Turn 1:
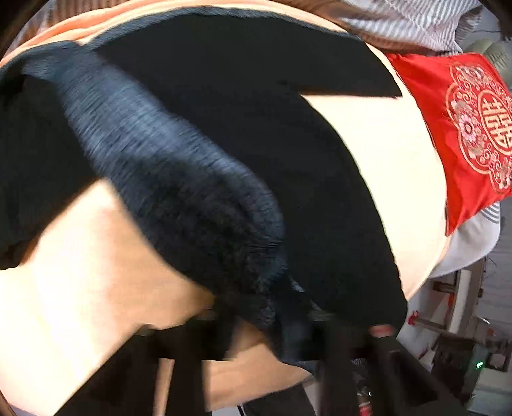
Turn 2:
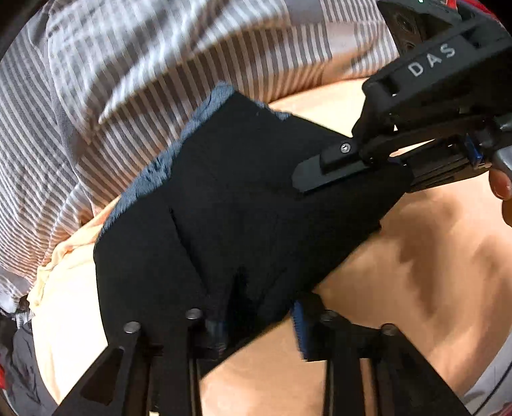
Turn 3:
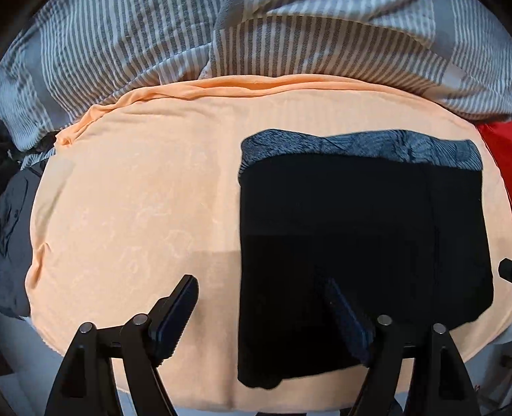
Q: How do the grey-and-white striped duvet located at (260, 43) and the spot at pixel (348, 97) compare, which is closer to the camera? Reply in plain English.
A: Comparing the grey-and-white striped duvet located at (260, 43) with the spot at pixel (348, 97), the nearer to the camera is the grey-and-white striped duvet located at (260, 43).
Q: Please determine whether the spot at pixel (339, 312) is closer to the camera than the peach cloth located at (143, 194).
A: Yes.
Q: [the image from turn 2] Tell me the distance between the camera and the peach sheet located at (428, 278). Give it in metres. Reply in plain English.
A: Relative to the camera, the peach sheet located at (428, 278) sits at a depth of 0.111 m.
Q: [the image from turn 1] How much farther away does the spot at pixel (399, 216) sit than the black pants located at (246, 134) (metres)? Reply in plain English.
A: Depth-wise, the spot at pixel (399, 216) exceeds the black pants located at (246, 134) by 0.063 m.
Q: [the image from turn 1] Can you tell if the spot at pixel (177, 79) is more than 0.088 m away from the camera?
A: Yes.
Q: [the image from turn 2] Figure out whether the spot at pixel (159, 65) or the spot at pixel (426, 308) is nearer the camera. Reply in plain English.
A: In the depth comparison of the spot at pixel (426, 308) and the spot at pixel (159, 65), the closer one is the spot at pixel (426, 308).
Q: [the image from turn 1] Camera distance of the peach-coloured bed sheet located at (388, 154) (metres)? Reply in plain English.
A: The depth at the peach-coloured bed sheet located at (388, 154) is 0.206 m.
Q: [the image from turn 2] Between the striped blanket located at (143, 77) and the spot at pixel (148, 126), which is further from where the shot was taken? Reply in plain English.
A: Comparing the striped blanket located at (143, 77) and the spot at pixel (148, 126), the more distant object is the spot at pixel (148, 126).
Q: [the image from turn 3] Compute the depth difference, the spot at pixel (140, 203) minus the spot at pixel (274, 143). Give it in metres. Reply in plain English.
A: The distance from the camera to the spot at pixel (140, 203) exceeds that to the spot at pixel (274, 143) by 0.076 m.
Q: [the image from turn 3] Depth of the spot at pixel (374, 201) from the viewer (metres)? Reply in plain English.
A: The camera sees the spot at pixel (374, 201) at a depth of 0.130 m.
